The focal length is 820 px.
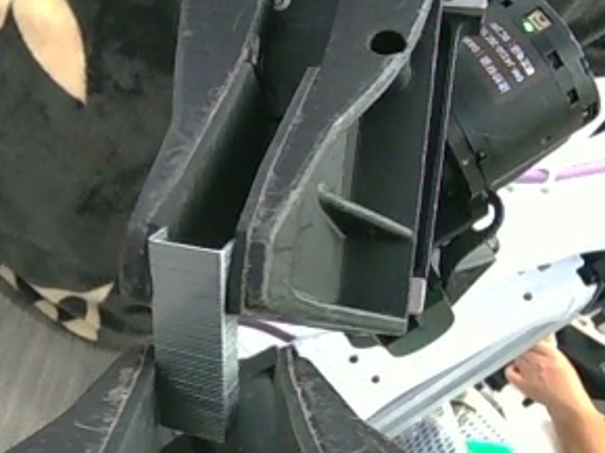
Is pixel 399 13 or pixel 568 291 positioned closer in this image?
pixel 399 13

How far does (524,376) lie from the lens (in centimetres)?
141.2

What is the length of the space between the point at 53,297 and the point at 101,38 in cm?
19.6

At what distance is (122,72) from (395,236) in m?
0.371

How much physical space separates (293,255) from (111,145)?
1.384 feet

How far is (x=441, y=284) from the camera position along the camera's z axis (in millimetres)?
332

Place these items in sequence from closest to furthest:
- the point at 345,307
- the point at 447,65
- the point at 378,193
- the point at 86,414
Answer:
1. the point at 86,414
2. the point at 345,307
3. the point at 378,193
4. the point at 447,65

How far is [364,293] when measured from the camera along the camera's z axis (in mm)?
189

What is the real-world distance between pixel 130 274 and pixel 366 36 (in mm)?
83

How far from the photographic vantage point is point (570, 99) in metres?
0.285

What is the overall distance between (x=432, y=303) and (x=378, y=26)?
6.61 inches

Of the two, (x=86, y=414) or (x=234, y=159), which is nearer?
(x=86, y=414)

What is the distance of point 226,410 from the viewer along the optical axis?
132mm

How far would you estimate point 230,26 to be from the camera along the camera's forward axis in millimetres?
186

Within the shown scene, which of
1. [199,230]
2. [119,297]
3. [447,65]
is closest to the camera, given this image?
[199,230]

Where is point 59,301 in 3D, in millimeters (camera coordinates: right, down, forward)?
(-181, 56, 595)

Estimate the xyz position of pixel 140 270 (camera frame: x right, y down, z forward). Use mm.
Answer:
(-25, 7, 126)

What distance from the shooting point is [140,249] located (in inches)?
4.94

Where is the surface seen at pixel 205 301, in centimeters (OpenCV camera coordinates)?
(-1.5, 1.1, 12.3)

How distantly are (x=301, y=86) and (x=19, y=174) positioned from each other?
42.7 centimetres

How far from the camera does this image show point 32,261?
0.574 metres

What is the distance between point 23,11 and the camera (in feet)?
1.732
